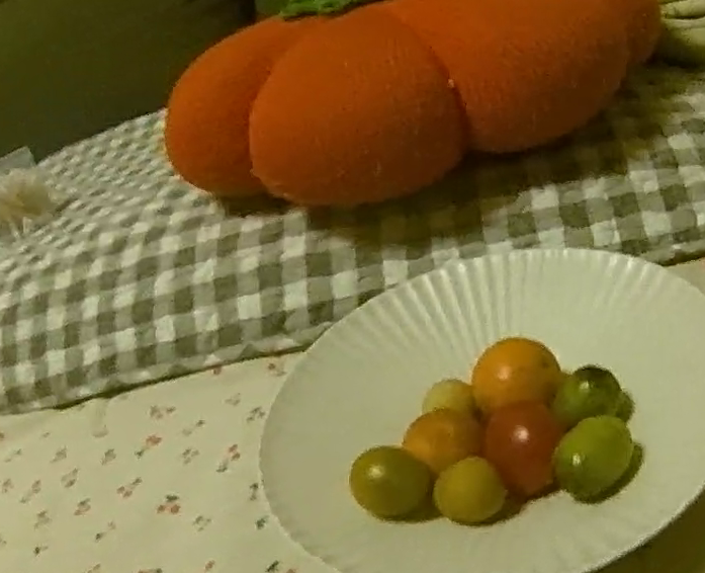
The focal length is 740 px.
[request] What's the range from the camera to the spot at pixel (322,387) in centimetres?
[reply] 36.2
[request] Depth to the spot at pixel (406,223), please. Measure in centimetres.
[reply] 45.2
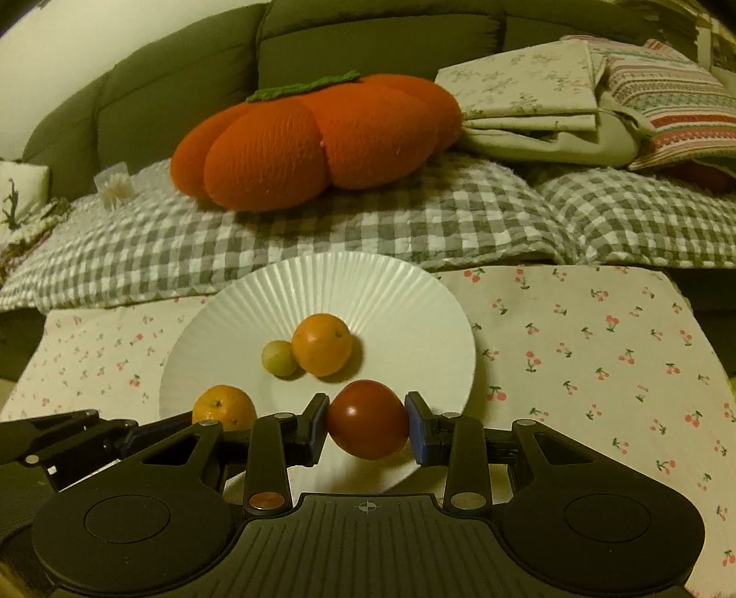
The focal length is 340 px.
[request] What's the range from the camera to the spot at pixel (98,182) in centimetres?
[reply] 44.7
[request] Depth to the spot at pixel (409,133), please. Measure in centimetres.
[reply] 28.2
